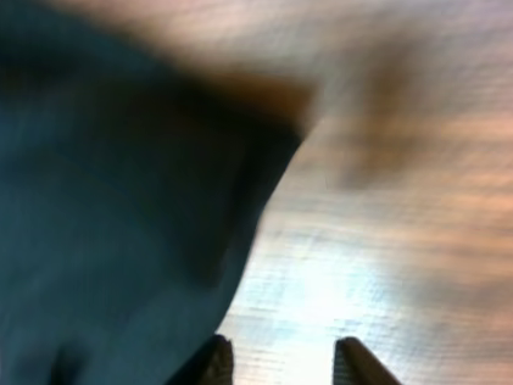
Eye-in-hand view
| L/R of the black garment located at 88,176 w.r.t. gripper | left |
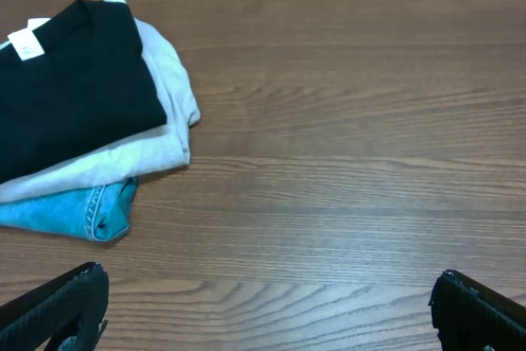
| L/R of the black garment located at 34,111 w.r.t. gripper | left |
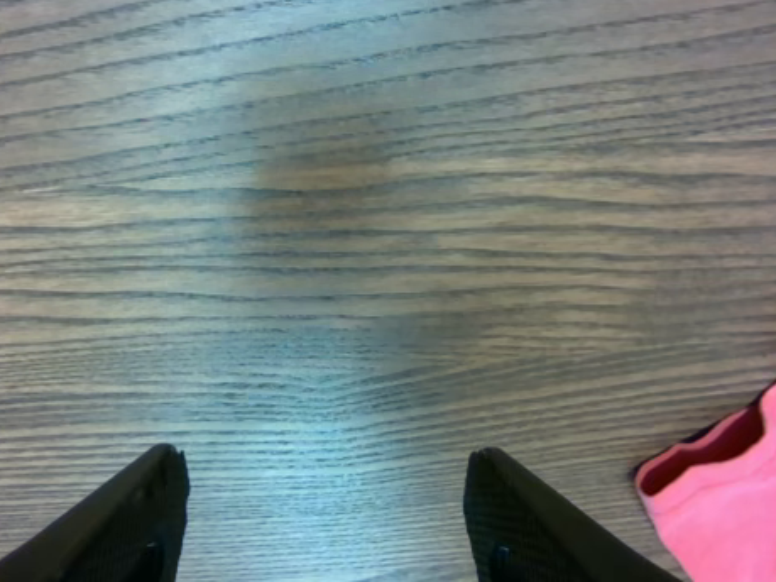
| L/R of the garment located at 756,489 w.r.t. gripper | right |
